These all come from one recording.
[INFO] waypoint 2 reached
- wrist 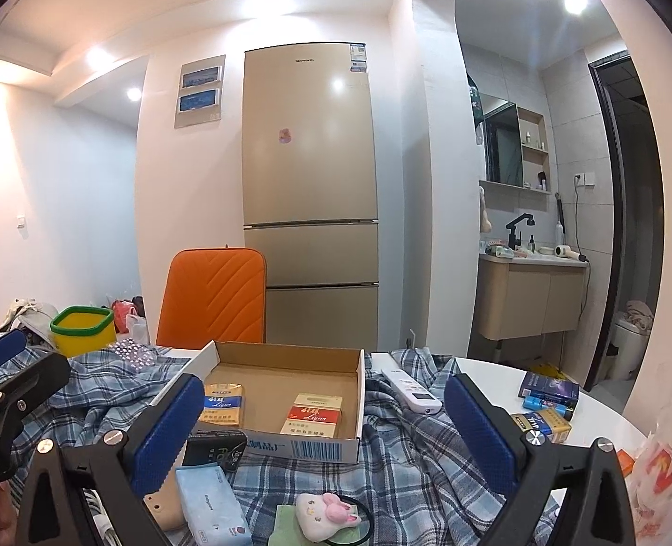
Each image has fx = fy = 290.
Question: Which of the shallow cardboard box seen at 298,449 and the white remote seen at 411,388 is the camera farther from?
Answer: the white remote

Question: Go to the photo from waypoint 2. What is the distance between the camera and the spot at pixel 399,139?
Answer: approximately 153.8 cm

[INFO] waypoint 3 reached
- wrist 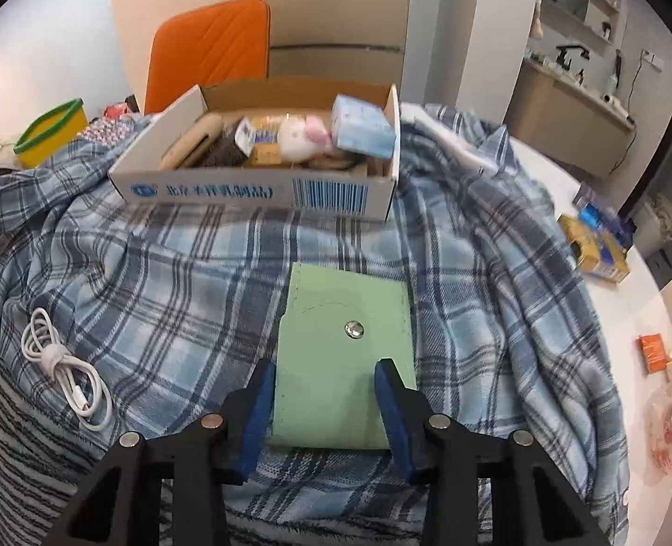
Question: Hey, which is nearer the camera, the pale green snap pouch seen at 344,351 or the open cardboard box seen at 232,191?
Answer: the pale green snap pouch

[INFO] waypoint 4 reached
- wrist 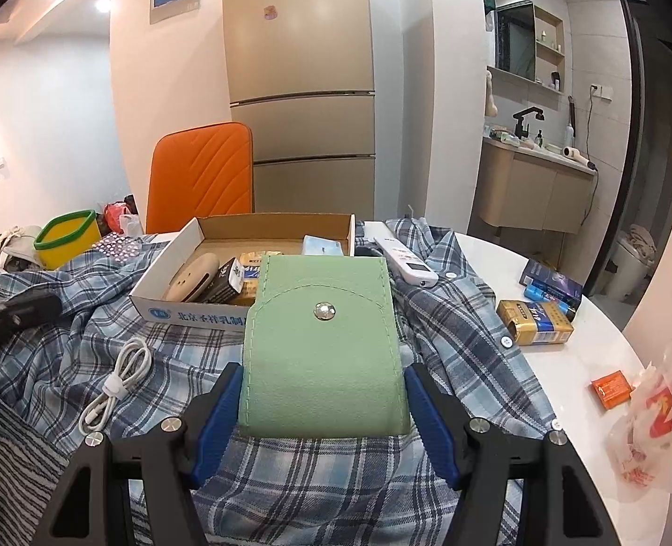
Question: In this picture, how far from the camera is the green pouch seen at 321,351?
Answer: approximately 12.1 cm

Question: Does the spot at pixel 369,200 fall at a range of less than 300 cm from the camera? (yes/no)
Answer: yes

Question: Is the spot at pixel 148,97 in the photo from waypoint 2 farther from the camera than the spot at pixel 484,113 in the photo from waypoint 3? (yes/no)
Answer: yes

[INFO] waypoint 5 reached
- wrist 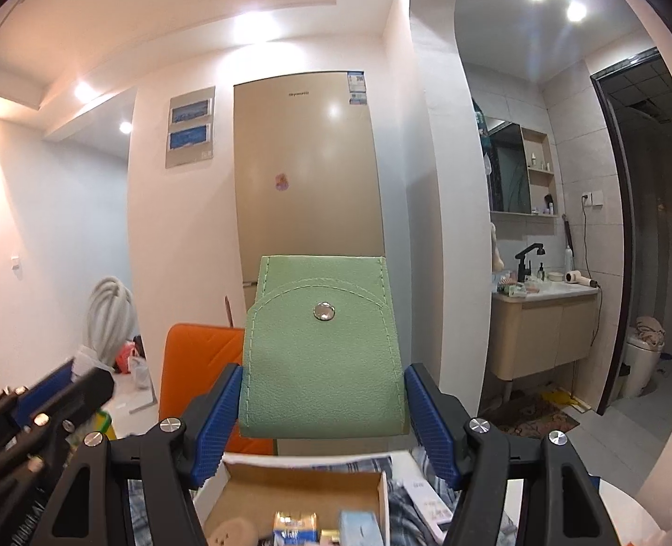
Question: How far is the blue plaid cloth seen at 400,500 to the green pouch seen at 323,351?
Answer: approximately 32.8 cm

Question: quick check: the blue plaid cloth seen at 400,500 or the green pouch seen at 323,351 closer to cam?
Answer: the green pouch

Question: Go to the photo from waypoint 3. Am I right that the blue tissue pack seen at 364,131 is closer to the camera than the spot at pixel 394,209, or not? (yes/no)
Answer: yes

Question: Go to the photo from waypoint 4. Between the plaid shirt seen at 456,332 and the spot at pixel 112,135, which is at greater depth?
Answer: the spot at pixel 112,135

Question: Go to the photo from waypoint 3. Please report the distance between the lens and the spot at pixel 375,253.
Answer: approximately 18.3 cm

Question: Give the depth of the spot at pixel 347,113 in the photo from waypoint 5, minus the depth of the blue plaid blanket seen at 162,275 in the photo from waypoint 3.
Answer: 80.0 cm

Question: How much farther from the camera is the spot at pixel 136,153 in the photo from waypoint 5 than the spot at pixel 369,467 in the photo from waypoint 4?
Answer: 125.8 cm

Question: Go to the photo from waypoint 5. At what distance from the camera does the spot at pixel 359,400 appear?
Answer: approximately 10.8 cm

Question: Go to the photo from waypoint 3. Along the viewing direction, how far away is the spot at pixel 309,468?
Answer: approximately 10.5 cm

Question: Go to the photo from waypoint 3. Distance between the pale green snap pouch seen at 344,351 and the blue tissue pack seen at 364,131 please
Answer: approximately 14.4 cm

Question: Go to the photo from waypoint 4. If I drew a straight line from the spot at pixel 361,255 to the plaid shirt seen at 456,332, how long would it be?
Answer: approximately 16.7 cm

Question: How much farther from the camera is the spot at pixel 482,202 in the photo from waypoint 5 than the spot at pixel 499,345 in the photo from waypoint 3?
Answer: 94.5 cm

